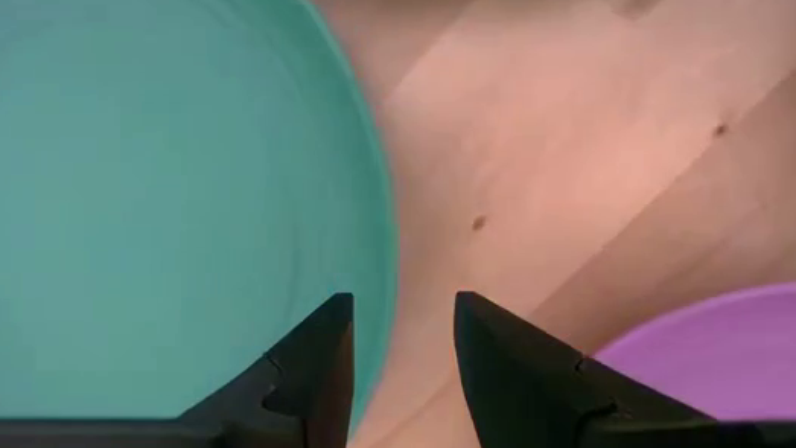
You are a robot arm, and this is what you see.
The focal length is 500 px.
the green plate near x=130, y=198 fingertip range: 13.8 cm
